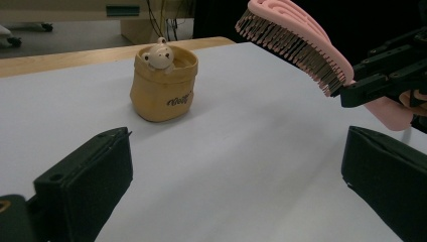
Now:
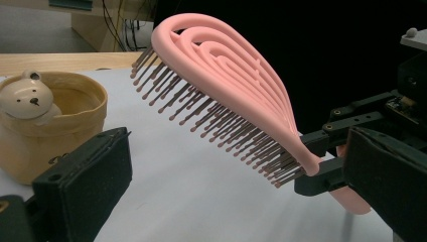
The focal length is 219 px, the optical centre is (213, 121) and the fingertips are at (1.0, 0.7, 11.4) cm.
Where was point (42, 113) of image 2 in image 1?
[168, 65]
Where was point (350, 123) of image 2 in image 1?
[384, 55]
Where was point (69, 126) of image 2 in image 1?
[180, 77]
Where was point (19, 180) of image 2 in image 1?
[147, 117]
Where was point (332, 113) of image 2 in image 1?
[369, 52]
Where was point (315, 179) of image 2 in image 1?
[356, 92]
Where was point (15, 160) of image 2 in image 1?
[148, 102]
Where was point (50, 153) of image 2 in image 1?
[168, 97]
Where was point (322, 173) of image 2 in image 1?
[361, 86]
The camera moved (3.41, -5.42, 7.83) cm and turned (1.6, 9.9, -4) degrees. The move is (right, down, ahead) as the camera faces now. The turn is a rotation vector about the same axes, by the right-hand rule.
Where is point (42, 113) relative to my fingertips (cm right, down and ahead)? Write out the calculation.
Same point in image 1: (168, 65)
Lens distortion: small
Without the rotation = (168, 65) rotated by (-1.6, -9.9, 4) degrees = (131, 64)
Shift in x = 131 - 42 = 89 px
Pixels from centre = 131 - 213 = -82 px
Depth = (focal length * move right - pixels from centre * move ahead) / shift = (219 * 3.41 - (-82) * 7.83) / 89 = (746.79 - (-642.06)) / 89 = 1388.85 / 89 = 15.6 cm
Right of the camera = (x - centre x) * depth / focal length = (42 - 213) * 15.6 / 219 = -12.2 cm
Down from the camera = (y - centre y) * depth / focal length = (113 - 121) * 15.6 / 219 = -0.6 cm
Offset = (right, down, depth) - fingertips = (-12.2, -0.6, 15.6) - (1.0, 0.7, 11.4) = (-13.2, -1.3, 4.2) cm
Between the fingers? no
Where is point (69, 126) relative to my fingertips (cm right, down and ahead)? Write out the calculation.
Same point in image 1: (180, 77)
Lens distortion: small
Without the rotation = (180, 77) rotated by (-1.6, -9.9, 4) degrees = (143, 78)
Shift in x = 143 - 69 = 74 px
Pixels from centre = 143 - 213 = -70 px
Depth = (focal length * move right - pixels from centre * move ahead) / shift = (219 * 3.41 - (-70) * 7.83) / 74 = (746.79 - (-548.1)) / 74 = 1294.89 / 74 = 17.5 cm
Right of the camera = (x - centre x) * depth / focal length = (69 - 213) * 17.5 / 219 = -11.5 cm
Down from the camera = (y - centre y) * depth / focal length = (126 - 121) * 17.5 / 219 = 0.4 cm
Offset = (right, down, depth) - fingertips = (-11.5, 0.4, 17.5) - (1.0, 0.7, 11.4) = (-12.5, -0.3, 6.1) cm
Between the fingers? no
